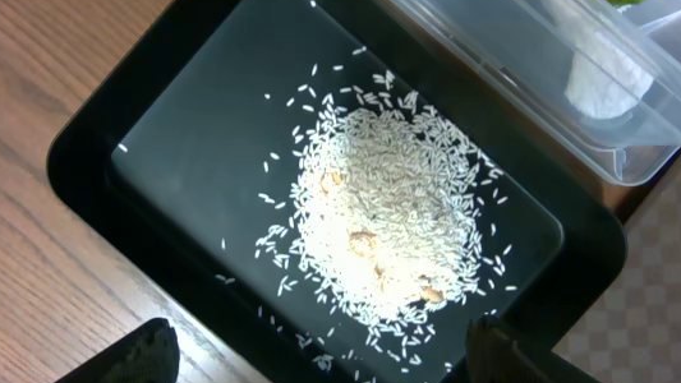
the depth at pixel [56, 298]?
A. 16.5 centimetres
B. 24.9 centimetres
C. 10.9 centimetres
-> B
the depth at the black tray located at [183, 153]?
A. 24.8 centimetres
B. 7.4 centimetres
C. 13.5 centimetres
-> A
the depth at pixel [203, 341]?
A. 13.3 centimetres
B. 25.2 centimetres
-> B
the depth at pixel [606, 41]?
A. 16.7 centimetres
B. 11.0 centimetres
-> A
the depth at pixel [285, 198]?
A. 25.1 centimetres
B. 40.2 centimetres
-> A
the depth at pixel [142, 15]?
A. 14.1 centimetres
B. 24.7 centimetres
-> B
